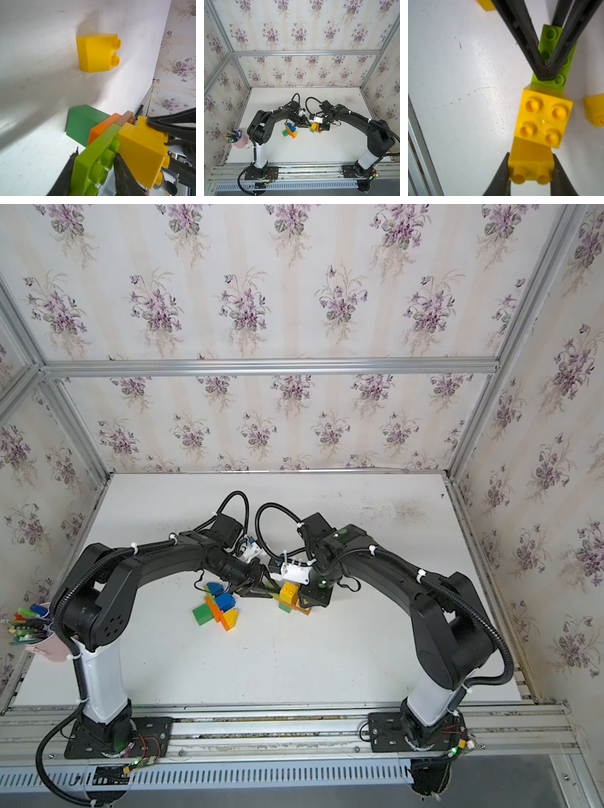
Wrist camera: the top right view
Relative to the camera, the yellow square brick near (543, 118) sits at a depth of 2.7 inches.
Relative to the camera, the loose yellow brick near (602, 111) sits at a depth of 4.4 inches.
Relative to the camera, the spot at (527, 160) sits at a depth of 2.9 inches.
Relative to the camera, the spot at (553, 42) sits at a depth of 3.3 inches.
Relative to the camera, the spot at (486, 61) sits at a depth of 7.1 inches.
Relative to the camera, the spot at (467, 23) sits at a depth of 7.1 inches.
